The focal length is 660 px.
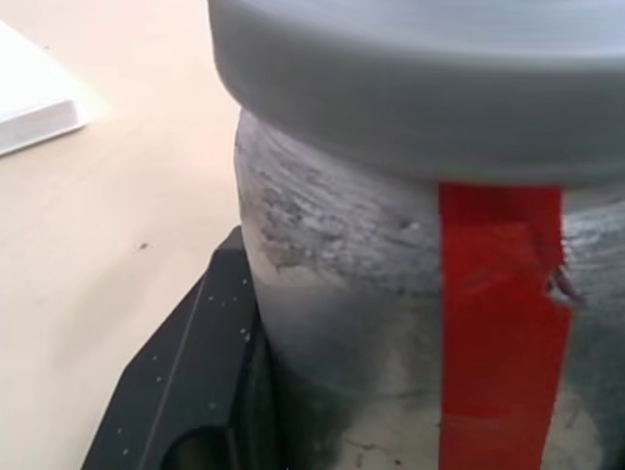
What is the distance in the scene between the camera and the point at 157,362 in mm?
66

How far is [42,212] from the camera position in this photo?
0.380 m

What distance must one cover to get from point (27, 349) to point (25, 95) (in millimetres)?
209

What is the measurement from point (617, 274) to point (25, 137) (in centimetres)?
44.2

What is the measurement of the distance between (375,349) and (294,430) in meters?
0.018

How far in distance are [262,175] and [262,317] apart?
16mm

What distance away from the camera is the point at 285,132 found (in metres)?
0.055

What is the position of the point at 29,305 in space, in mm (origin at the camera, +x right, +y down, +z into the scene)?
(-130, 32, 322)

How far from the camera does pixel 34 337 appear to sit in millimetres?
305

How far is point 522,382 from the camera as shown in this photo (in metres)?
0.057

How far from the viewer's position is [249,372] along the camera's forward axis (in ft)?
0.210

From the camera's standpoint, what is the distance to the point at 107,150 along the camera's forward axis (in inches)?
16.92

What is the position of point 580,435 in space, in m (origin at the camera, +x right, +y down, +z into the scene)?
(0.025, 0.019, 0.060)

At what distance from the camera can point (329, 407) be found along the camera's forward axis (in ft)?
0.212

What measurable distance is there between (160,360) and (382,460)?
0.92 inches

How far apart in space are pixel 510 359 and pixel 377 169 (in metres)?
0.020

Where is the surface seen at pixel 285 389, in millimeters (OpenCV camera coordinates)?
(-3, 16, 68)

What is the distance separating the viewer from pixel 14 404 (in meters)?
0.276
